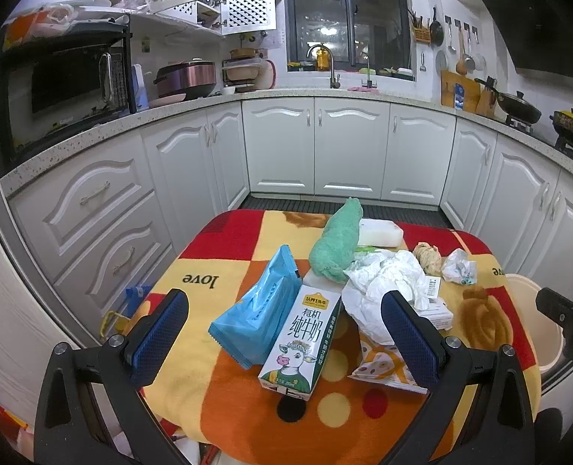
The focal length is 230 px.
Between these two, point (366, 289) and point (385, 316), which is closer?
point (385, 316)

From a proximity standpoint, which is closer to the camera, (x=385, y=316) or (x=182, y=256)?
(x=385, y=316)

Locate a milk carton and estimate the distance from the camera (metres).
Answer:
[302,336], 0.199 metres

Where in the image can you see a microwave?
(66, 85)

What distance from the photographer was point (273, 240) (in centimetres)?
39.1

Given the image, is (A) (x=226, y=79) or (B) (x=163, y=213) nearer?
(B) (x=163, y=213)

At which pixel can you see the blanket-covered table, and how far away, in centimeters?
(228,390), 18.5 centimeters

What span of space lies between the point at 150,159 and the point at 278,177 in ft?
3.281

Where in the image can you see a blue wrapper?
[258, 311]

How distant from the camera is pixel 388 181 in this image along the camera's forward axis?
4.568 feet

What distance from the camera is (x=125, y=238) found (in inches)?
21.67

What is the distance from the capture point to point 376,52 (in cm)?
139.7

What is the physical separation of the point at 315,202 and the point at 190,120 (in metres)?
0.995

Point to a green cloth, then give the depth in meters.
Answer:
[334,246], 0.266 meters

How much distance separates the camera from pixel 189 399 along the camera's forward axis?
172 mm

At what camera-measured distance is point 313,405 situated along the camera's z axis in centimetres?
17.1

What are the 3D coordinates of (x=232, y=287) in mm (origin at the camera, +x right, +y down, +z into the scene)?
(-74, 76, 306)

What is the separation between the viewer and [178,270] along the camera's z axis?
0.333m

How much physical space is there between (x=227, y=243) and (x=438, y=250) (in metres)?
0.371

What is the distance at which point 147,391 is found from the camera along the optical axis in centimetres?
17.0

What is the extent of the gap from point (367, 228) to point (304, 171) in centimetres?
120.2

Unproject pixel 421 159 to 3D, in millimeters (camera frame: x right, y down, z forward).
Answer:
(865, -462, 1248)
